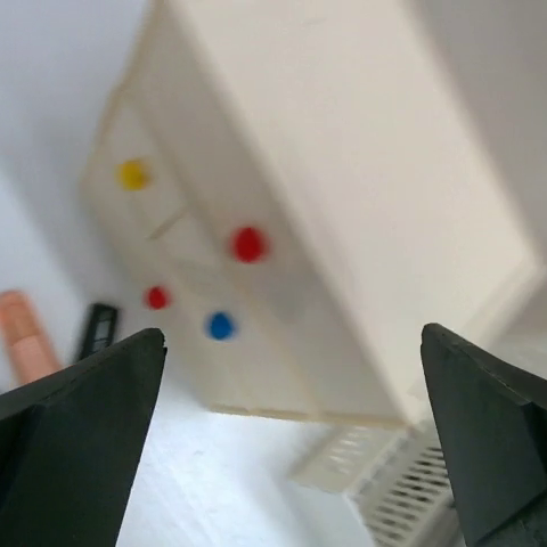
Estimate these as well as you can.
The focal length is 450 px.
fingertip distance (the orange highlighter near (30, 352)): 10.3in
